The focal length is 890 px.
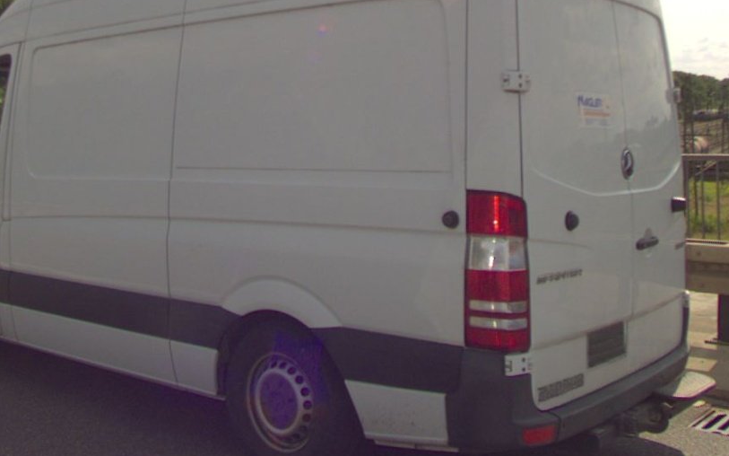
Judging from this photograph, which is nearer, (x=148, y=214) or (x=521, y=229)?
(x=521, y=229)

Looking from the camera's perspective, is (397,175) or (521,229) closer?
(521,229)

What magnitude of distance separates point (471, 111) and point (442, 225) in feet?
1.41

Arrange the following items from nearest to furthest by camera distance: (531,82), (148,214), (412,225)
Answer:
1. (531,82)
2. (412,225)
3. (148,214)

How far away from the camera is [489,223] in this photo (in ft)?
11.0

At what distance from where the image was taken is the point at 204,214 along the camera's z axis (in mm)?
4228

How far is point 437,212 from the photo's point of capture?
3441 millimetres

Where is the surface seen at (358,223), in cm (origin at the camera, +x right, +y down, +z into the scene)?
(-3, -2, 366)

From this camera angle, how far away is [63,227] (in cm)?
492

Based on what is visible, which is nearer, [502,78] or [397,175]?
[502,78]

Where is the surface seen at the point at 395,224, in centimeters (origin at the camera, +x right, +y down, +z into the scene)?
(12, -2, 354)

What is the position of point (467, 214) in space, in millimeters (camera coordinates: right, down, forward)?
(378, -54, 3377)

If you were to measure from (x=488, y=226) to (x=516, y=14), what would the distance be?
758 mm

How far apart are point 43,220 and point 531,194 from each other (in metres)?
3.04

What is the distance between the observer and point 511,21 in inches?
130

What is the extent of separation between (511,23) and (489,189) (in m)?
0.60

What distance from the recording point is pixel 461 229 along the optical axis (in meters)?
3.38

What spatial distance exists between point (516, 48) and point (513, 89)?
5.8 inches

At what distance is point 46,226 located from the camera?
5029 millimetres

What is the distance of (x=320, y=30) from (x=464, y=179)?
3.17 ft

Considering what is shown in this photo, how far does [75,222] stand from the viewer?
4.85m

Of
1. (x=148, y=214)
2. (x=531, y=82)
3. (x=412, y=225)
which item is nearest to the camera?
(x=531, y=82)

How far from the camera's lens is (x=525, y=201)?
127 inches
